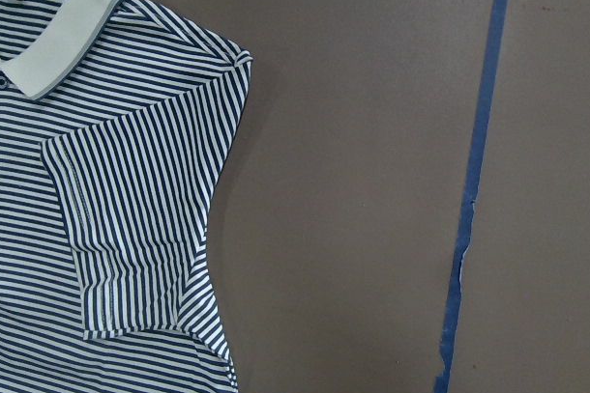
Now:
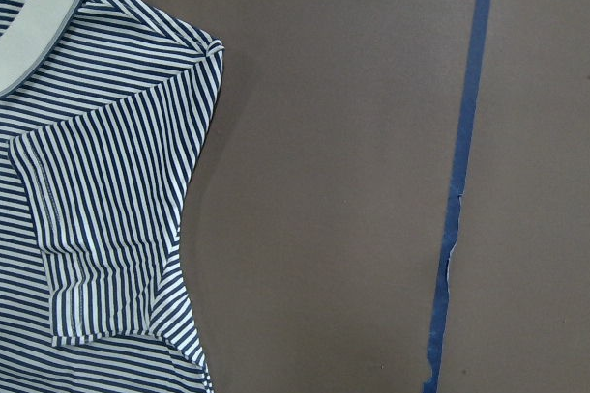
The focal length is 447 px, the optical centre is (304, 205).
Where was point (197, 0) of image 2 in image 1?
[225, 11]
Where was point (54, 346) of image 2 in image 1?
[85, 339]
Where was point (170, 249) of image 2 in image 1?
[198, 249]
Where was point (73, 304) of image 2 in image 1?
[104, 300]
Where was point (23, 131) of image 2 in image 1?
[56, 134]
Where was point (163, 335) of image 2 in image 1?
[191, 330]
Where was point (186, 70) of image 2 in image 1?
[215, 79]
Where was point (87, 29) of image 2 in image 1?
[119, 37]
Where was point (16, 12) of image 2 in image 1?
[49, 19]
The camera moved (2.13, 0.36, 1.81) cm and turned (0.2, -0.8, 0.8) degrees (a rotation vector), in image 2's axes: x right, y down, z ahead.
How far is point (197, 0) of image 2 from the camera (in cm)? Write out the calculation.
Match in image 1: (225, 11)
Lens distortion: small
With the camera's turn undone = (225, 11) rotated by (-0.2, 0.8, -0.8) degrees = (229, 14)
Parallax in x = 229 - 197 = 32 px
Pixels from centre = 229 - 304 = -75 px
Depth = (focal length · move right - pixels from centre · move ahead) / parallax = (447 · 2.13 - (-75) · 1.81) / 32 = (952.11 - (-135.75)) / 32 = 1087.86 / 32 = 34.0 cm
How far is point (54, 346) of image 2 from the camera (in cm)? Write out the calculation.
Match in image 1: (85, 339)
Lens distortion: small
With the camera's turn undone = (85, 339) rotated by (-0.2, 0.8, -0.8) degrees = (94, 343)
Parallax in x = 94 - 54 = 40 px
Pixels from centre = 94 - 304 = -210 px
Depth = (focal length · move right - pixels from centre · move ahead) / parallax = (447 · 2.13 - (-210) · 1.81) / 40 = (952.11 - (-380.1)) / 40 = 1332.21 / 40 = 33.3 cm
